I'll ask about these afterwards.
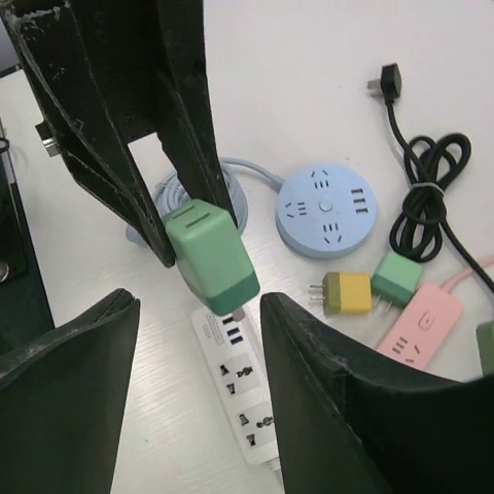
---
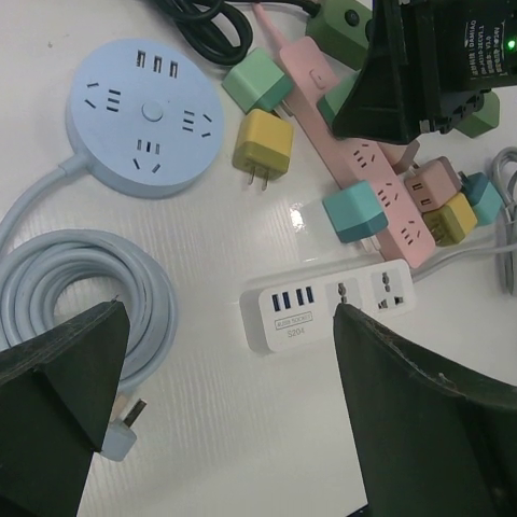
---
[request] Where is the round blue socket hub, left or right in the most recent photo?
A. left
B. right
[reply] A
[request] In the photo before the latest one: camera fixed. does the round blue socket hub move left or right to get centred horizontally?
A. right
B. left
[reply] B
